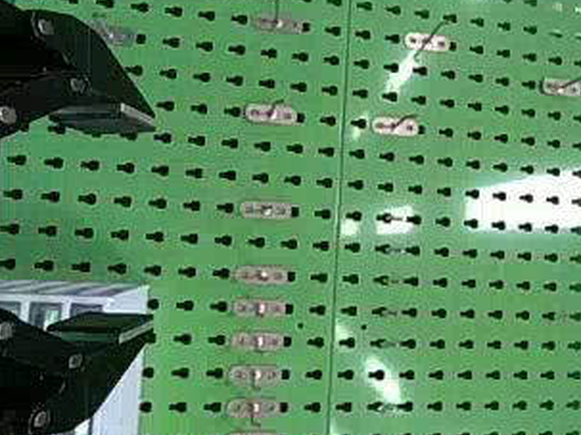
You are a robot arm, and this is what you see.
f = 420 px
Estimate depth: the surface at <564, 342>.
[a] 0.325 m
[b] 0.657 m
[c] 0.462 m
b
The surface at <495, 133> — depth?
[a] 0.670 m
[b] 1.309 m
a
Estimate the distance from the camera to the surface at <319, 123>.
[a] 0.316 m
[b] 0.074 m
[c] 0.654 m
[d] 0.153 m
c
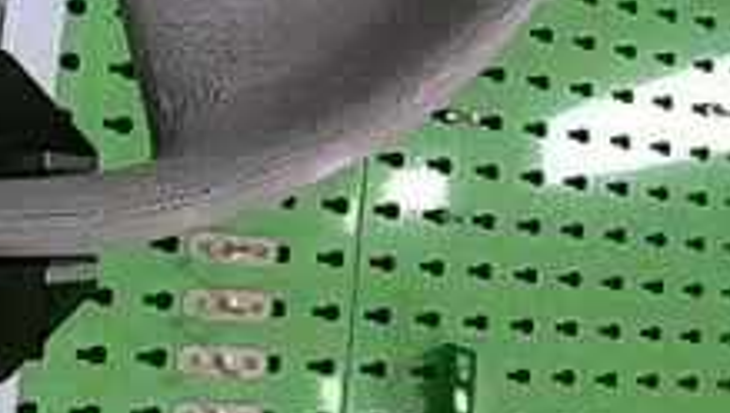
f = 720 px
Estimate depth: the surface at <608, 114>.
[a] 1.092 m
[b] 0.750 m
b
The surface at <728, 298> — depth?
[a] 0.780 m
[b] 1.112 m
a
Estimate the distance from the camera to the surface at <25, 58>.
[a] 0.517 m
[b] 0.200 m
[c] 0.322 m
[d] 0.125 m
a
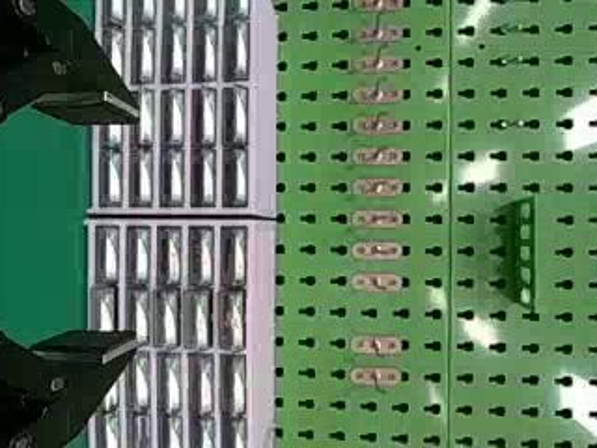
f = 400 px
Estimate depth: the surface at <170, 210>.
[a] 0.241 m
[b] 0.523 m
b
The surface at <327, 335> — depth?
[a] 0.643 m
[b] 0.399 m
a
Estimate the distance from the camera to the surface at <73, 252>.
[a] 0.055 m
[b] 0.514 m
[c] 0.244 m
[d] 0.116 m
b
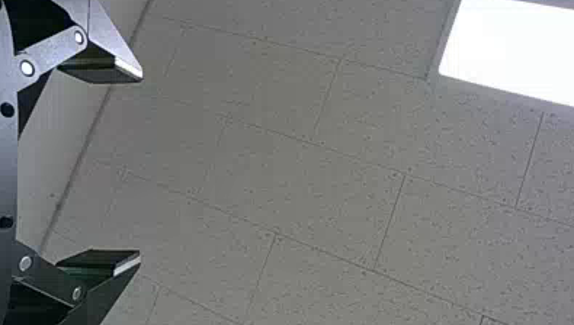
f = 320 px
Estimate depth: the surface at <318, 166>.
[a] 0.331 m
[b] 0.566 m
[c] 0.967 m
[d] 1.653 m
c
The surface at <407, 125> — depth?
[a] 0.942 m
[b] 0.525 m
[c] 1.689 m
[d] 0.293 m
a
Estimate the distance from the camera to the surface at <192, 315>.
[a] 0.278 m
[b] 0.513 m
[c] 0.949 m
c
